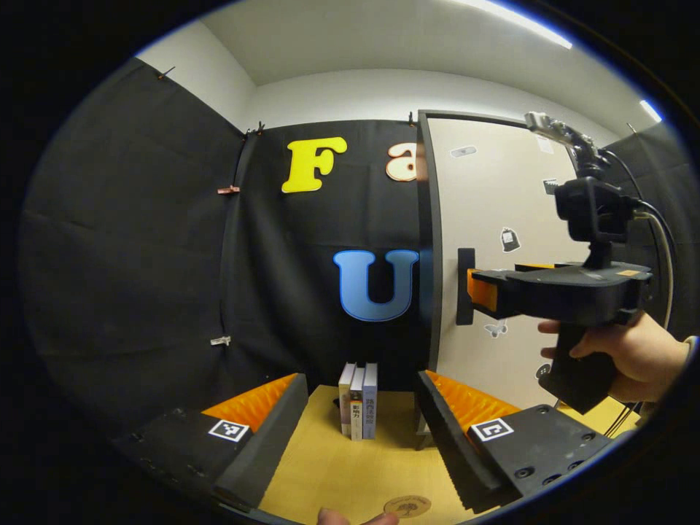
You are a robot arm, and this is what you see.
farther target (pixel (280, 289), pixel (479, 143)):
Pixel (280, 289)
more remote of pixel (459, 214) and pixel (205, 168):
Pixel (205, 168)
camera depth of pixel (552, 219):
32 cm
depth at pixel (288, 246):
93 cm
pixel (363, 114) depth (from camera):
96 cm
